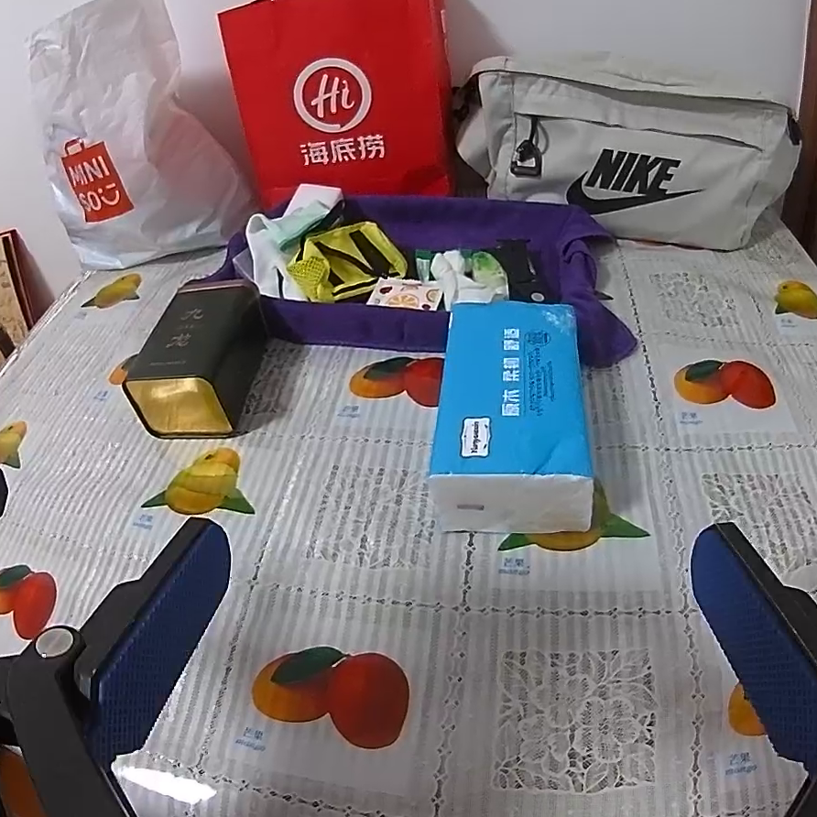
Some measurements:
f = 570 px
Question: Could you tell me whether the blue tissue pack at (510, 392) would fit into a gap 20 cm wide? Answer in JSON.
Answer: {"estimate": true}

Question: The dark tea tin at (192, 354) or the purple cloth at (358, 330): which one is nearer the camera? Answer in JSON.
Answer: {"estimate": "dark tea tin"}

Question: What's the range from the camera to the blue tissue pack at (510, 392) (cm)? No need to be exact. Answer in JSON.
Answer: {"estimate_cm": 33}

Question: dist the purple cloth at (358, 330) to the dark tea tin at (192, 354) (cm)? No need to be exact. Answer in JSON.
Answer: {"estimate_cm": 14}

